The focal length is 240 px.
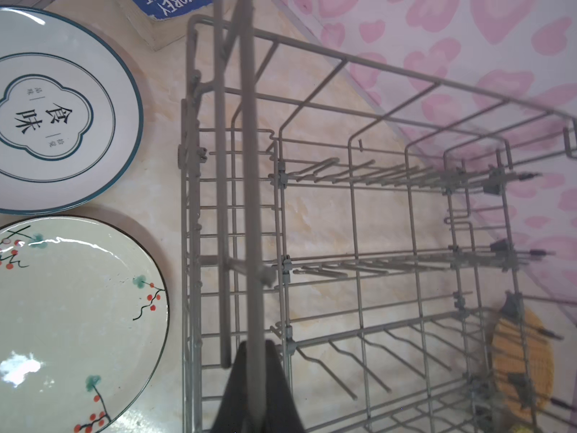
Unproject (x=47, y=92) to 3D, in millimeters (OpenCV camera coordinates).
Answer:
(-263, -127, 230)

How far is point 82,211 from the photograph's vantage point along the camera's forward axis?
0.234 metres

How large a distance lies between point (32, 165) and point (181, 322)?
222 mm

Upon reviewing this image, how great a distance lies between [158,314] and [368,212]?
0.326m

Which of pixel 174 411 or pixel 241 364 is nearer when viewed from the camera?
pixel 241 364

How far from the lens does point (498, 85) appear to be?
1.254ft

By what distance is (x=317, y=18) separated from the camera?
1.343ft

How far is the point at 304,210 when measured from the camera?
35.2 centimetres

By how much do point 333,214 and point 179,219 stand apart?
217 mm

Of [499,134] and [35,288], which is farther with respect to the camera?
[499,134]

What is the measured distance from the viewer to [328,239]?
1.185 ft

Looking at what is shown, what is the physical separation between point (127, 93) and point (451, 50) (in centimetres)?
43.3

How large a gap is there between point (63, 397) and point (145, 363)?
0.247ft

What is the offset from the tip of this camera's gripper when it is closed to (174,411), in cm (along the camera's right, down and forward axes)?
(-11.1, 14.8, 15.6)

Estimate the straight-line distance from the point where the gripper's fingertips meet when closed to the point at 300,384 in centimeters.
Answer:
27.4

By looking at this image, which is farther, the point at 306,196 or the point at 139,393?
the point at 306,196

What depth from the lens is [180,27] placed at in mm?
291

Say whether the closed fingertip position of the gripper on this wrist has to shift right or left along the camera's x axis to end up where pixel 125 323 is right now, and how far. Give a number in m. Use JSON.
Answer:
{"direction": "left", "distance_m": 0.161}

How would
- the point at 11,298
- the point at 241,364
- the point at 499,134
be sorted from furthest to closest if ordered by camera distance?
1. the point at 499,134
2. the point at 11,298
3. the point at 241,364

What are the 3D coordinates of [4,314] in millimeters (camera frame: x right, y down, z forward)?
(-268, 87, 193)

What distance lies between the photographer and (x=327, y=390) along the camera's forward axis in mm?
335

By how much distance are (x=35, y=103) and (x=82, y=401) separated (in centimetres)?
29.3

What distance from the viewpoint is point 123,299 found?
240mm

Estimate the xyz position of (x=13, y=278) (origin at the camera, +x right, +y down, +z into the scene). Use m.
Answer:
(-0.266, 0.056, 0.200)

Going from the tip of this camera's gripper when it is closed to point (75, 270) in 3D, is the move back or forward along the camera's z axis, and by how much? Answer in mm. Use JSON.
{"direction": "forward", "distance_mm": 130}

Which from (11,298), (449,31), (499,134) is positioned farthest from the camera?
(499,134)

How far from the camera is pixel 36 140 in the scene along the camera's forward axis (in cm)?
22.2
